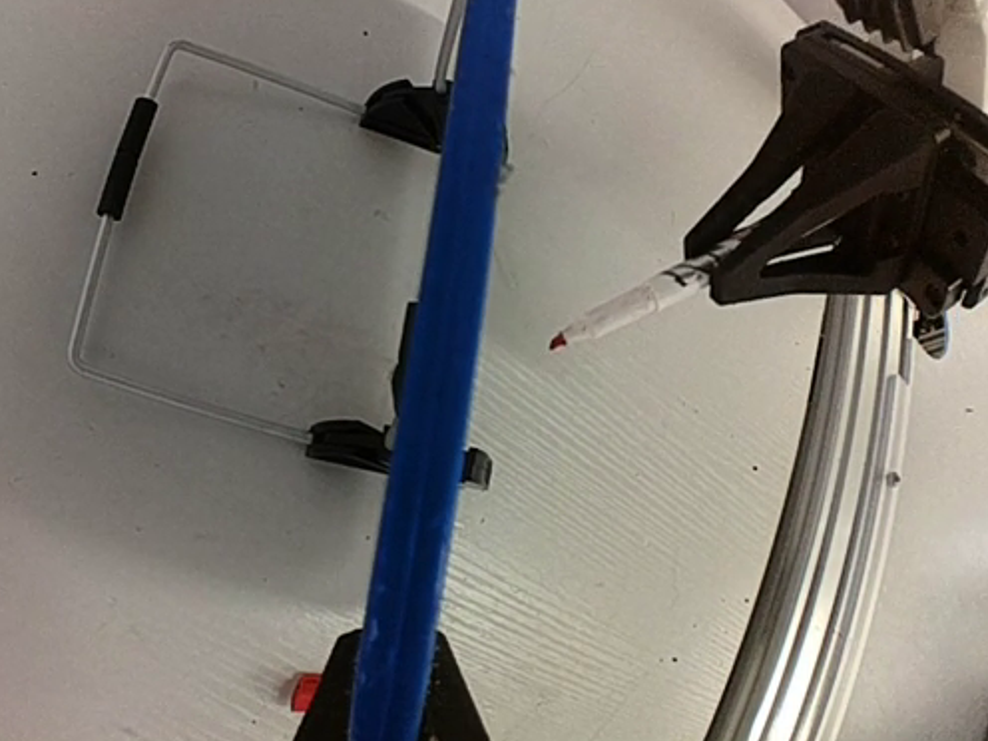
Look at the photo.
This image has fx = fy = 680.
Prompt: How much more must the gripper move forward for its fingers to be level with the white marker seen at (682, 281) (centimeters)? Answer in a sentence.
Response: Depth-wise, along the approach, the white marker seen at (682, 281) lies in front of the fingers by 10 centimeters.

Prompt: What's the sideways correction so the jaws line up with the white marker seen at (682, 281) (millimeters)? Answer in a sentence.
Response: The TCP must translate sideways to align with the white marker seen at (682, 281), by 80 millimeters right.

